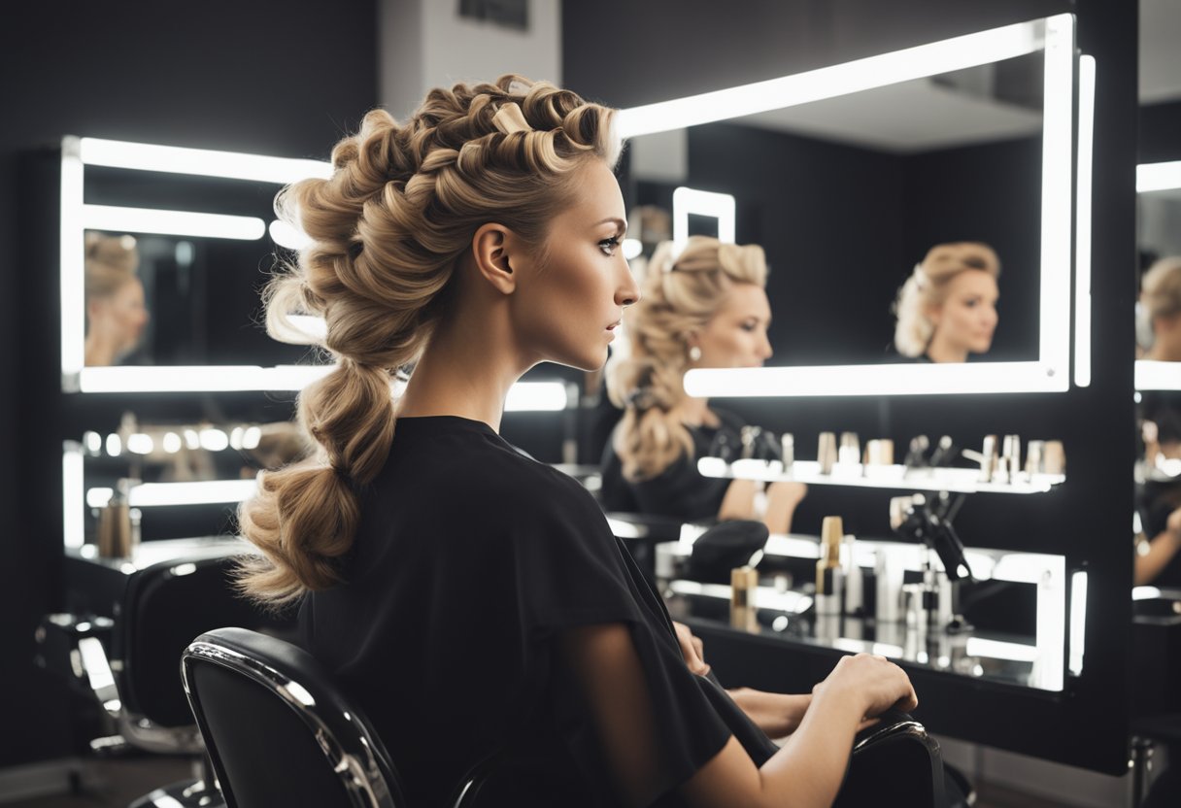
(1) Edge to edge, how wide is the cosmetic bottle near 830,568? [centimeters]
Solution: About 4.1 centimeters.
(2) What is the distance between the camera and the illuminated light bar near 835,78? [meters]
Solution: About 2.599 meters.
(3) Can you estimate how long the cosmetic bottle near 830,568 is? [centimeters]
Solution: About 14.7 centimeters.
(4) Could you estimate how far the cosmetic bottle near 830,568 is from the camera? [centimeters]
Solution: About 257.2 centimeters.
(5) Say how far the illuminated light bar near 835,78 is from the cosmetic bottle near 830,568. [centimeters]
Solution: About 74.8 centimeters.
